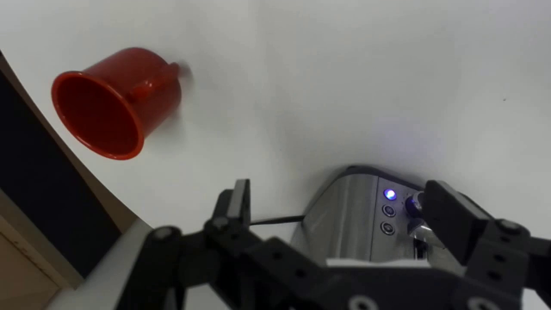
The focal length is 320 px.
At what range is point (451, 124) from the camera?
271 mm

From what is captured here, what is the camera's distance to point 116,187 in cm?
48.6

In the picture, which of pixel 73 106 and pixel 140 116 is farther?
pixel 73 106

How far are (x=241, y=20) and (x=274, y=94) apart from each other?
0.07m

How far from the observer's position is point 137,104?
0.27 meters

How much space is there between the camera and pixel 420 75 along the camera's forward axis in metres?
0.26

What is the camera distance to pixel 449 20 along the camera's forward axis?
22.7 cm

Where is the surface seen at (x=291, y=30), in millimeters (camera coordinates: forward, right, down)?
(265, 13, -106)

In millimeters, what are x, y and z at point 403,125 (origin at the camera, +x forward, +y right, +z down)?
(285, 115, -27)

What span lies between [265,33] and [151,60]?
116 mm

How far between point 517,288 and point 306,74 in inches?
9.15

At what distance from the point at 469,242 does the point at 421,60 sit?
0.552 ft

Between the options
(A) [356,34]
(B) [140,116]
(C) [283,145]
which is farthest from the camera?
(C) [283,145]

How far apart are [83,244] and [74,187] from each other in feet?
0.51

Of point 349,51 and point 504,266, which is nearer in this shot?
point 504,266

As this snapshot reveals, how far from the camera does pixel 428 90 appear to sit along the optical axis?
260 mm

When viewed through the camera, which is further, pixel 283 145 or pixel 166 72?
pixel 283 145

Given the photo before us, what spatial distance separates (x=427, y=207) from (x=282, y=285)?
106mm

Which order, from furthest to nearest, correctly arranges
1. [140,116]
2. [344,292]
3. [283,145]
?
1. [283,145]
2. [140,116]
3. [344,292]

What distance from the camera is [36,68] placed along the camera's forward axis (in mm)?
388

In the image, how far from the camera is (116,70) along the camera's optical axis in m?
0.27

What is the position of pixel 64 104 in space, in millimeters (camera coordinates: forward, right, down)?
(313, -210, -51)

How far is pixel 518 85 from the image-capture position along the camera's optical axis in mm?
238
